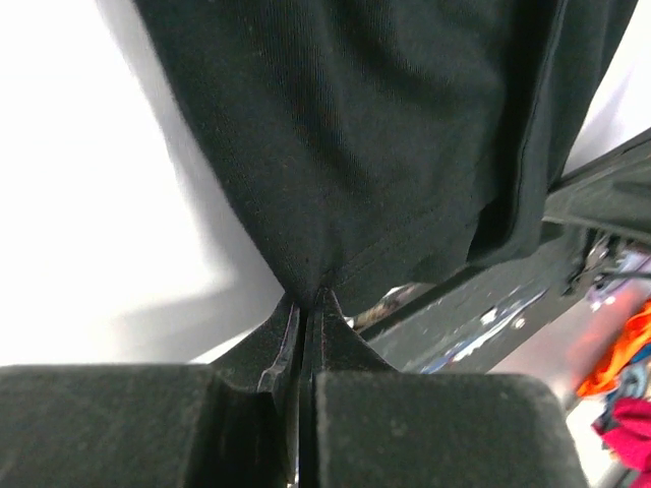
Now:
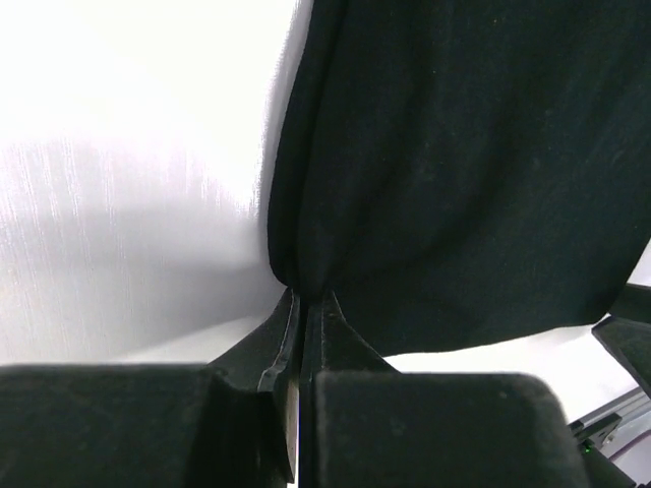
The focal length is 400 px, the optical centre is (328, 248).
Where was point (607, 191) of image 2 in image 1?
out of view
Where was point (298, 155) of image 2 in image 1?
moved
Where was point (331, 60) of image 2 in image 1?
moved
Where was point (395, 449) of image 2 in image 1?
on the gripper
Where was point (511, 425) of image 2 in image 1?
on the gripper
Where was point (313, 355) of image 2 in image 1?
on the gripper
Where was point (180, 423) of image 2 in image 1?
on the gripper
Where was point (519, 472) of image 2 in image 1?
on the gripper
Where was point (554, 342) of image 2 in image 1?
out of view
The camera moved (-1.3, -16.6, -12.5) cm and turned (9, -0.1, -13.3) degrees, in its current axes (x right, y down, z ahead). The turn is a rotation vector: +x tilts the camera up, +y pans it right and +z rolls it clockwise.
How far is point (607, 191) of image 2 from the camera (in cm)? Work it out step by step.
Same point in image 1: out of view, so can't triangulate
Depth ≈ 20.5 cm
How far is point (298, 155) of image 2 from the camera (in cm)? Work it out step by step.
Same point in image 1: it moved, so can't triangulate
Depth ≈ 12.0 cm
